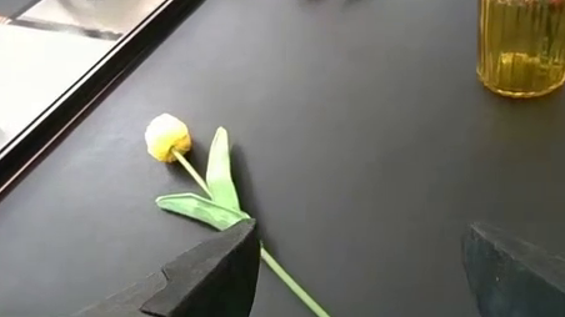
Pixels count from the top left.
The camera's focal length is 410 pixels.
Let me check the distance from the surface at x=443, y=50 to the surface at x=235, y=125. 0.182 m
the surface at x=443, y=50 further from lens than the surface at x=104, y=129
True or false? False
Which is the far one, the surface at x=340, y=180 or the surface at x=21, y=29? The surface at x=21, y=29
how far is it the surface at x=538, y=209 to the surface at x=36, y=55 3.478 m
